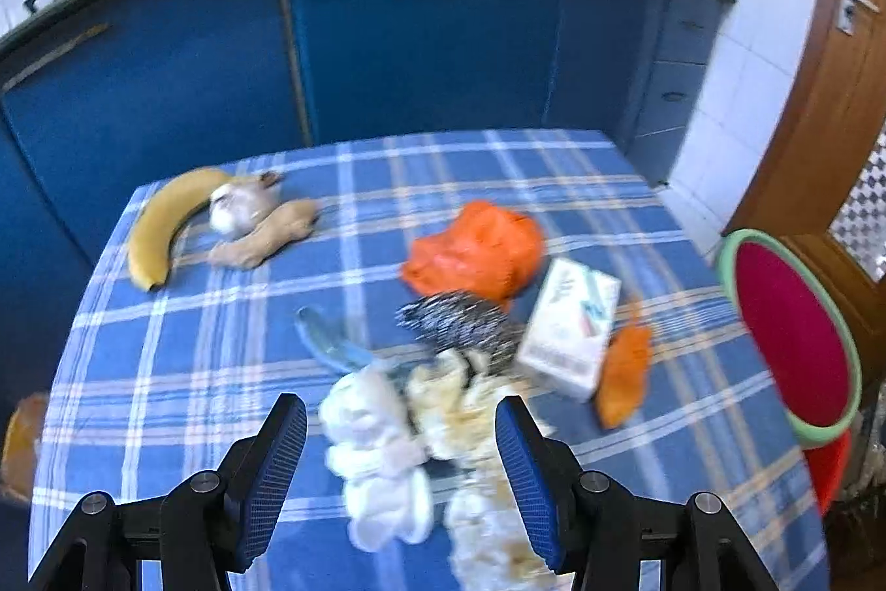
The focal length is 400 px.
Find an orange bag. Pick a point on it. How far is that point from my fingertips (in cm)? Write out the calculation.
Where the fingertips would meet: at (404, 403), depth ~ 13.1 cm
Orange bag: at (491, 251), depth ~ 23.5 cm
Ahead = object depth - fingertip depth = 23.5 - 13.1 = 10.4 cm
Right of the fingertips ~ 5.1 cm
Down from the fingertips ~ -6.3 cm
Total distance = sqrt(ahead**2 + right**2 + down**2) = sqrt(10.4**2 + 5.1**2 + (-6.3)**2) = 13.2 cm
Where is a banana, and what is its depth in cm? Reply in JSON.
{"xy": [183, 194], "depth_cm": 31.2}
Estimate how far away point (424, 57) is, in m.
0.513
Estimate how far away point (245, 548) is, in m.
0.064
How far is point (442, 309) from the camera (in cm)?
21.7
